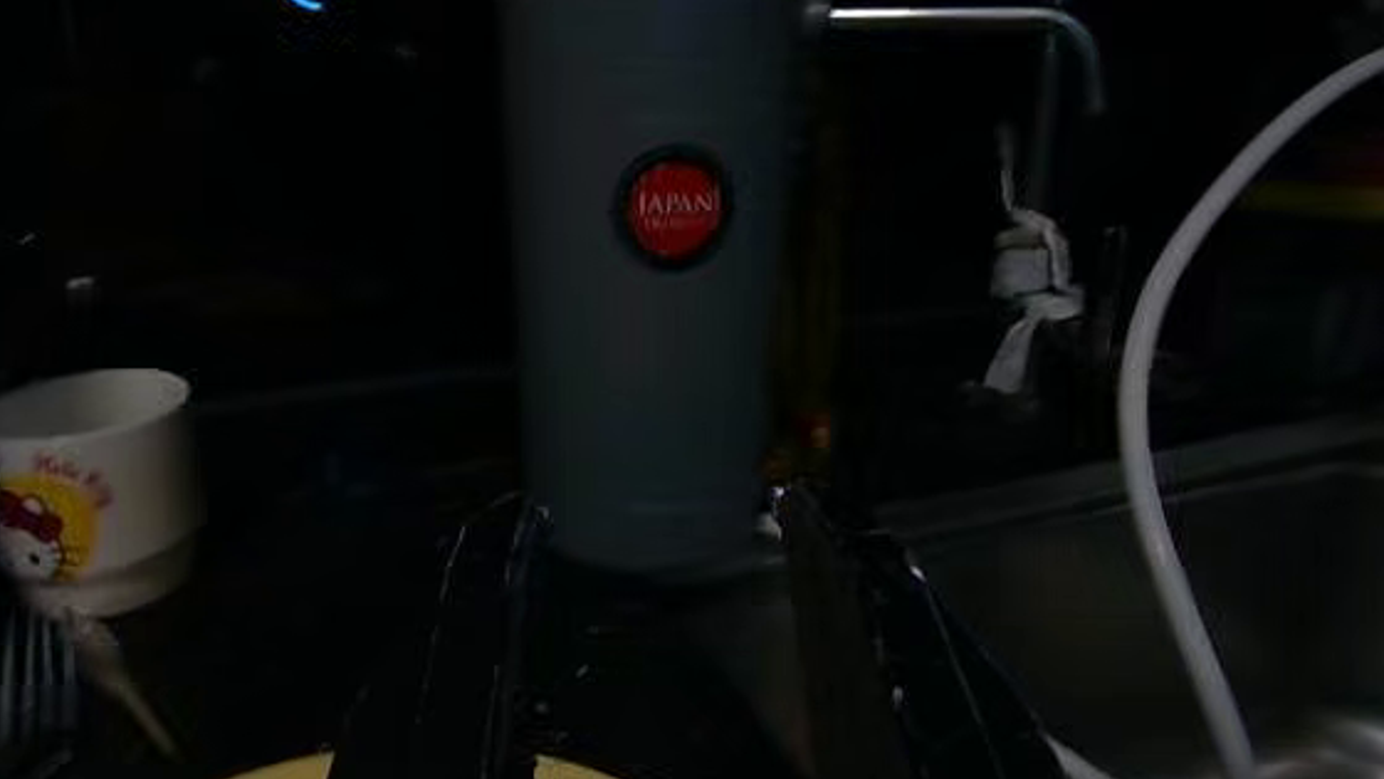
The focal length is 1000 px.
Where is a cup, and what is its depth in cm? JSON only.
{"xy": [85, 453], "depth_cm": 36.7}
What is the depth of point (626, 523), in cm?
42.1
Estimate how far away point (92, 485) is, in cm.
37.0
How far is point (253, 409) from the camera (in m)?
0.473
